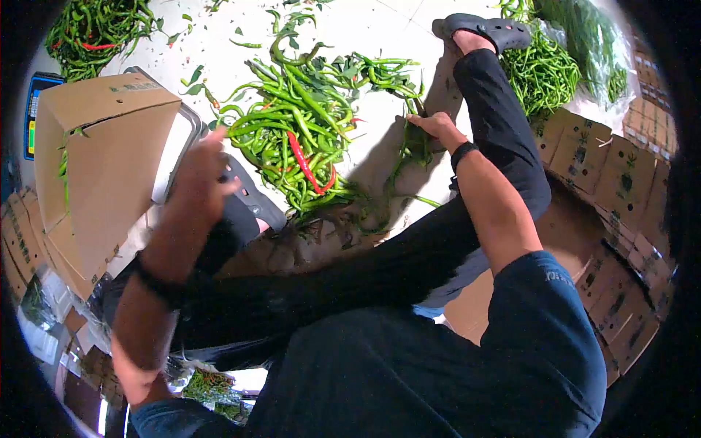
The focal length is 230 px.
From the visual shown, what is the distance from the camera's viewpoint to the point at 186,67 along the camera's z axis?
0.407m

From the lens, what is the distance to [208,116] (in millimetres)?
488

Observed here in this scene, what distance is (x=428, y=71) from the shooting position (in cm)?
48.2

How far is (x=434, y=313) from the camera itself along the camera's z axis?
402 mm

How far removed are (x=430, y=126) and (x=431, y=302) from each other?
369 millimetres

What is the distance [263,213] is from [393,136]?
0.396 m

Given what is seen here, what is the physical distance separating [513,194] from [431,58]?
430 mm

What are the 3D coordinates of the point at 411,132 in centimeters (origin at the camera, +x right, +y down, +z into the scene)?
(18.4, -19.7, 56.0)

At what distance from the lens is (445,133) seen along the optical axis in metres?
0.396

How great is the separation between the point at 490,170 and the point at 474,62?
12.56 inches

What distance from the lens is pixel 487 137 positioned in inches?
14.56

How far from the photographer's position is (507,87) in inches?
13.06

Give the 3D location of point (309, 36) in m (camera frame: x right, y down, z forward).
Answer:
(-0.080, -0.413, 0.427)

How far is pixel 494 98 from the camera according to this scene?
34.9cm

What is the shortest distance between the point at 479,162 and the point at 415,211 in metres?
0.384

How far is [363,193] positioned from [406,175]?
0.449 feet

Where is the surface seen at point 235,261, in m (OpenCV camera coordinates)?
(-0.249, 0.127, 0.470)

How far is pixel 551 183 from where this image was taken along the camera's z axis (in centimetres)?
51.0
